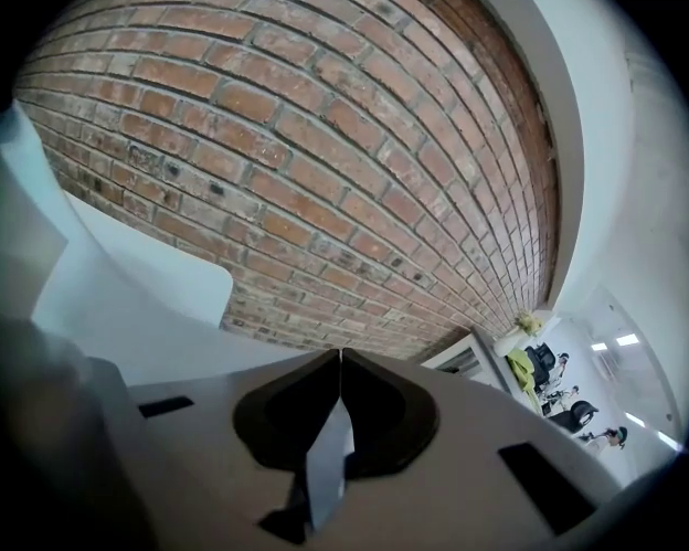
* **point <424, 204> depth estimate:** 347 millimeters
* **point <345, 128> depth estimate:** 231 millimeters
* **point <460, 341> depth estimate:** 785 millimeters
* **point <268, 310> depth estimate:** 497 millimeters
